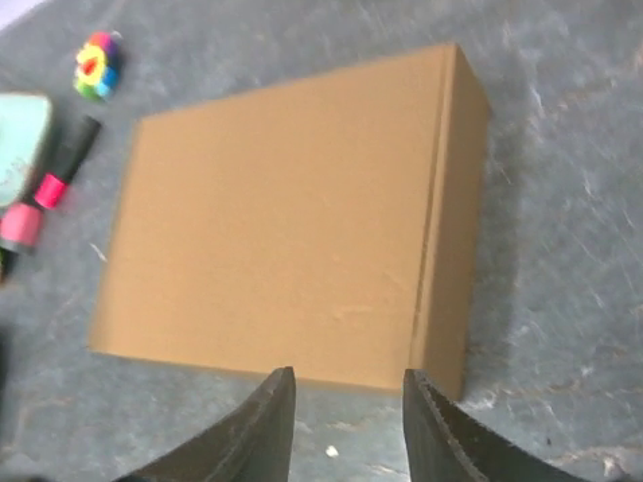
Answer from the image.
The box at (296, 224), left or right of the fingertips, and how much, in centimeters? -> 3 cm left, approximately.
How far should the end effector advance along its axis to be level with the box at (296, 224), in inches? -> 6 in ahead.
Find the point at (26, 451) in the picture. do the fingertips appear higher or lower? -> The fingertips are higher in the picture.
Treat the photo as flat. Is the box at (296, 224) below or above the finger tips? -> The box at (296, 224) appears above the finger tips in the photo.
